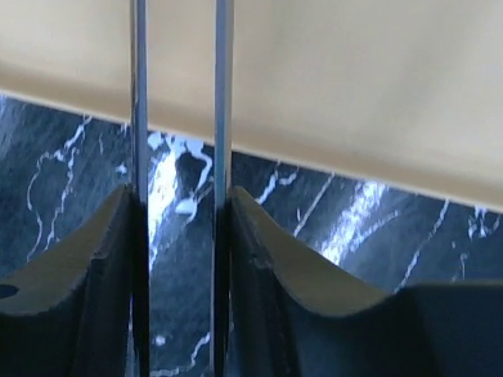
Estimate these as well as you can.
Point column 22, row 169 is 0 cm above the table.
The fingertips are 7 cm off the table.
